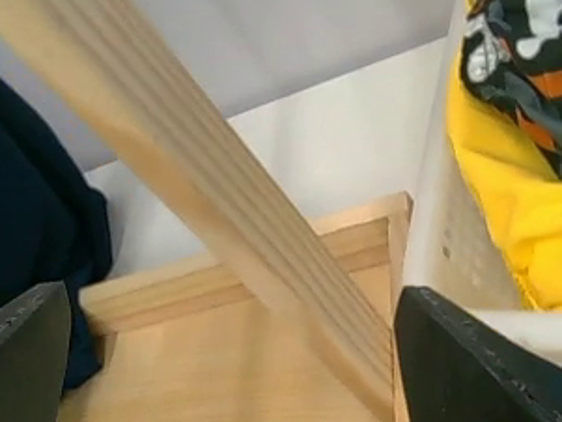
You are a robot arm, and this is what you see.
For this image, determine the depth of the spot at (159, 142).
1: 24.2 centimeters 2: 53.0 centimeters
1: 24.2 centimeters
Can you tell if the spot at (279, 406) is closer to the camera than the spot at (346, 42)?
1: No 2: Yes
2: Yes
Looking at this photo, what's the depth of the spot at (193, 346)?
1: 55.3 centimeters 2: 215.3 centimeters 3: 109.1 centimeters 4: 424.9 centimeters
1: 55.3 centimeters
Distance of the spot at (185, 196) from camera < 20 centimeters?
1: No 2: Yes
1: No
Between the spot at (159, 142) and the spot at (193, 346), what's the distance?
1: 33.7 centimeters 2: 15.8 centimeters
1: 33.7 centimeters
